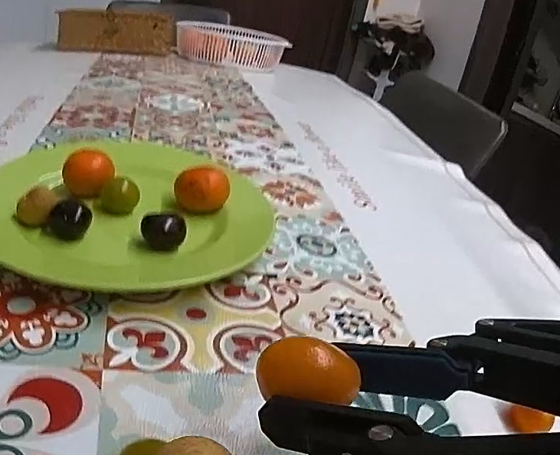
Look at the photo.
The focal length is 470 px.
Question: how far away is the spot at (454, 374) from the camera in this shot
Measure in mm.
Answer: ~151 mm

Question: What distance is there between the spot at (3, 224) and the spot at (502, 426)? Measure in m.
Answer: ~0.338 m

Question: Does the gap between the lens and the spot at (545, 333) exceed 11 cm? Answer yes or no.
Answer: Yes

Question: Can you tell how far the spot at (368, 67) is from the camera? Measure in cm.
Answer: ~221.8 cm

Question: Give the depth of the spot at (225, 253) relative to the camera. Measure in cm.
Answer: ~28.9 cm

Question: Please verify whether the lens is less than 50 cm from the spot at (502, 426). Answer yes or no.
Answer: Yes

